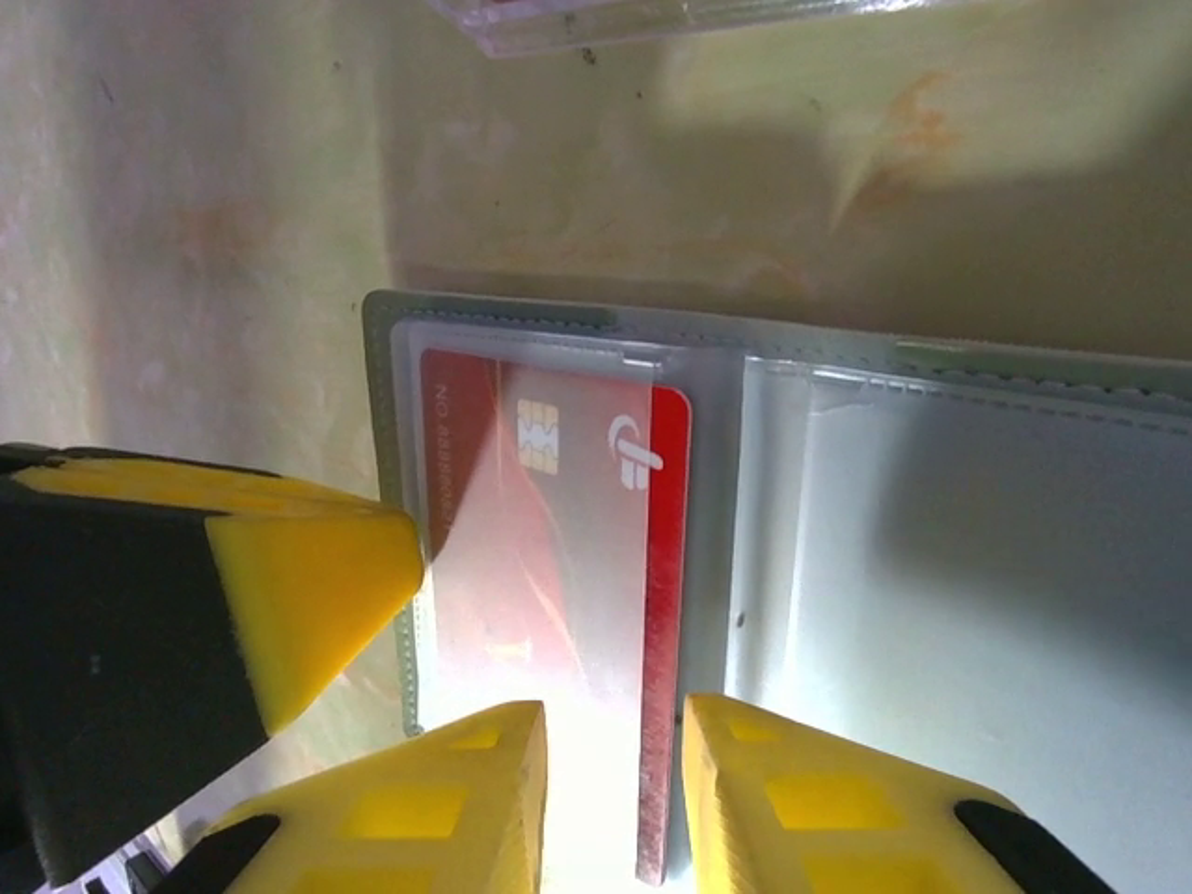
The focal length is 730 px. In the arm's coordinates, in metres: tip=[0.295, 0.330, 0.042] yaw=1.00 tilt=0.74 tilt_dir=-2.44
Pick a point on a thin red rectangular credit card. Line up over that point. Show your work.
Thin red rectangular credit card: pixel (559, 541)
Going straight down, the gripper lands at: (689, 677)
Offset right in the picture ≈ -0.026 m
Offset up in the picture ≈ 0.016 m
Picture right, in the arm's axes = (cos(yaw), sin(yaw)) = (cos(1.00), sin(1.00)) = (0.540, 0.841)
Picture up, in the arm's axes = (-sin(yaw), cos(yaw)) = (-0.841, 0.540)
Move = offset right * picture right + offset up * picture up = -0.026 * (0.540, 0.841) + 0.016 * (-0.841, 0.540) = (-0.027, -0.013) m
Goal = tip + move = (0.295, 0.330) + (-0.027, -0.013) = (0.268, 0.317) m
Distance to move = sqrt((-0.027)^2 + (-0.013)^2) = 0.030 m
Lined up to begin with (within 0.02 m)? 0.030 >= 0.02, so no
